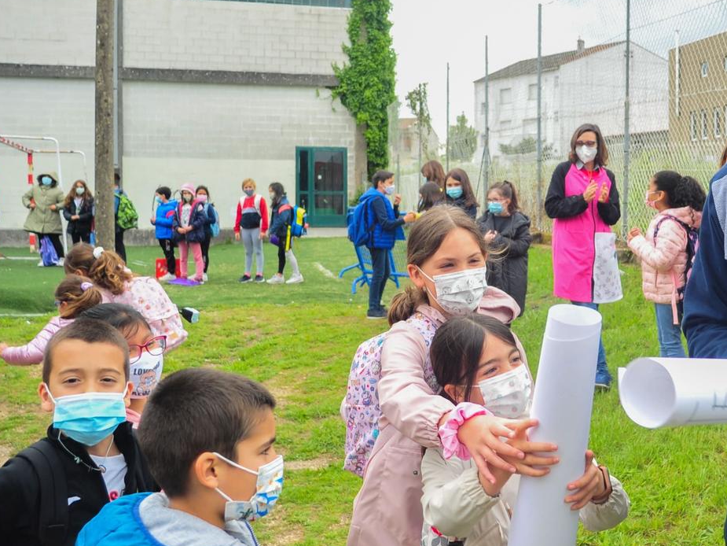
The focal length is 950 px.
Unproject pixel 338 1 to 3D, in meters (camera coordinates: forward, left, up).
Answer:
(29.34, 0.70, 8.29)

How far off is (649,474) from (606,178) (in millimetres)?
3027

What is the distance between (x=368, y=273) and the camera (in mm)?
14916

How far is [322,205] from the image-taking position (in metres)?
29.1

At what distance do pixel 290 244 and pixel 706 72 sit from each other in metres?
10.7

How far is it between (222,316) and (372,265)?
207 centimetres

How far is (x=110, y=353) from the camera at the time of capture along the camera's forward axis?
3.08 meters

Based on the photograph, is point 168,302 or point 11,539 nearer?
point 11,539

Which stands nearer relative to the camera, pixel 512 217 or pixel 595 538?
pixel 595 538

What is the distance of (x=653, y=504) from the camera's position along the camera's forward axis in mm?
4898

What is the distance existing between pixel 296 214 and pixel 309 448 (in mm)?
18354

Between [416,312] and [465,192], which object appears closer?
[416,312]

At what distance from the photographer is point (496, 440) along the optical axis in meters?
1.75

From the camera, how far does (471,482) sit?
2.23m

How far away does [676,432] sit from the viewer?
5986 millimetres

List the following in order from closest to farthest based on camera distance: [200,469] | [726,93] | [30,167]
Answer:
1. [200,469]
2. [726,93]
3. [30,167]

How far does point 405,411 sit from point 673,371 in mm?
1102

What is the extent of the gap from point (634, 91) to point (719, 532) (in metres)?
7.23

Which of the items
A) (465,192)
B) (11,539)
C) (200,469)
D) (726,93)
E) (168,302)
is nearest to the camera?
(200,469)

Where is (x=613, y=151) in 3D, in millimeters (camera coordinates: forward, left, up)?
(11643, -3155, 1541)

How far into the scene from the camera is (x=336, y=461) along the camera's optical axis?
668cm

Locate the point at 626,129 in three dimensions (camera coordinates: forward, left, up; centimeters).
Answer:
(1080, -309, 169)

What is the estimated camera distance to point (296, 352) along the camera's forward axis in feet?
33.8
